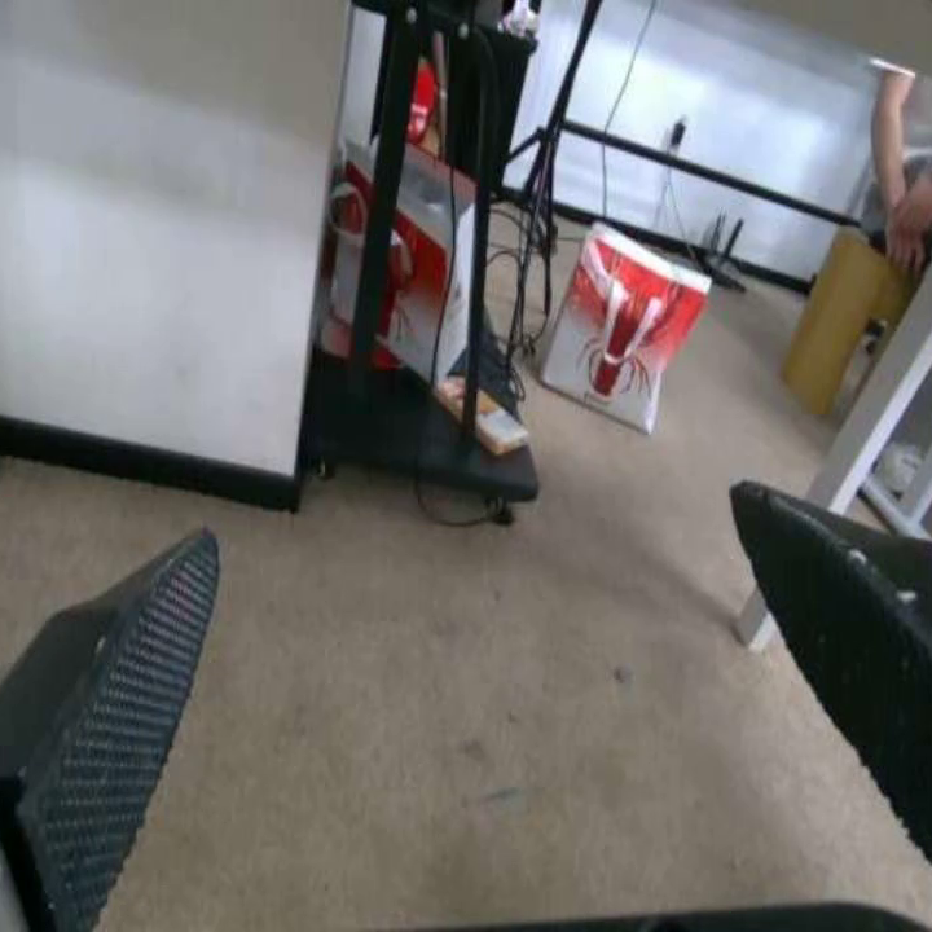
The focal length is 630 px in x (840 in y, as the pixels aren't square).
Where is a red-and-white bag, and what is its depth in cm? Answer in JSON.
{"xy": [632, 306], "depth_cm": 139.1}
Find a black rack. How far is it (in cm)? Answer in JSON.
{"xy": [368, 416], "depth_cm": 107.2}
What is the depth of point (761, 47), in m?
2.543
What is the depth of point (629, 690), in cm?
90.1
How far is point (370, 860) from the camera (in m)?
0.637
